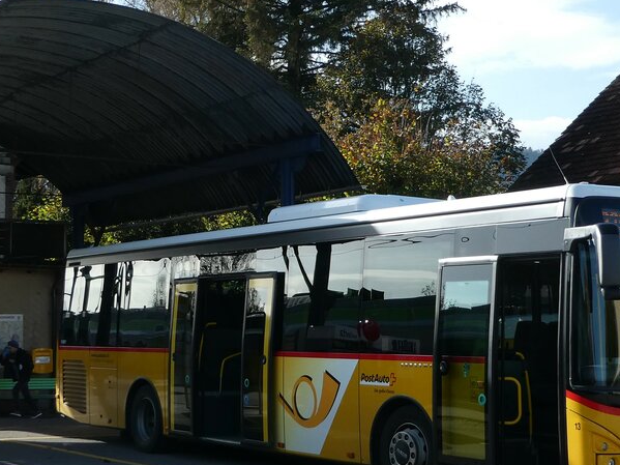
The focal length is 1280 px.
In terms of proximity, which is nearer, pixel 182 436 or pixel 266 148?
pixel 182 436

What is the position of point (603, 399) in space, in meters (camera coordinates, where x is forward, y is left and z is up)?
(10.85, -2.43, -1.37)

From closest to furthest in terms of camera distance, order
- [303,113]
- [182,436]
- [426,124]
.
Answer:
[182,436]
[303,113]
[426,124]

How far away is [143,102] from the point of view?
77.6 ft

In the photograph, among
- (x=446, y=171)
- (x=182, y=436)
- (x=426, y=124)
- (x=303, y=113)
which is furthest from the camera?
(x=426, y=124)

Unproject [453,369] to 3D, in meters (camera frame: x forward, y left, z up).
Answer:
(12.36, -1.36, -1.29)

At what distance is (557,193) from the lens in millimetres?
11529

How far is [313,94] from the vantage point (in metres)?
42.5

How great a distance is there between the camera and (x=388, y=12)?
4387 cm

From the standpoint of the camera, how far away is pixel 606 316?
11.0m

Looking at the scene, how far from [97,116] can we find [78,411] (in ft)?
23.8

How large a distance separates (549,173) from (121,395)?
78.4ft

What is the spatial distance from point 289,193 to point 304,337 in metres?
7.99

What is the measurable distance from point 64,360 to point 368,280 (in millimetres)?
8298

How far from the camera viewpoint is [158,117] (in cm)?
2415

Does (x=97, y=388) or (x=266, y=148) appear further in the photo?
(x=266, y=148)

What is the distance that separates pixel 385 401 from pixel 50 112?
48.4 feet

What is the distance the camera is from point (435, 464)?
1252 cm

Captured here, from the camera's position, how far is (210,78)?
21916mm

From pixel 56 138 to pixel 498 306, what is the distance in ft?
57.9

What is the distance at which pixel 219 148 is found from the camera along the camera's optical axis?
2433 cm

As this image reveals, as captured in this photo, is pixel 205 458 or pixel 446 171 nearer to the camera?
pixel 205 458

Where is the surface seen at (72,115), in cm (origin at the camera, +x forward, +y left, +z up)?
(2566, 479, 236)
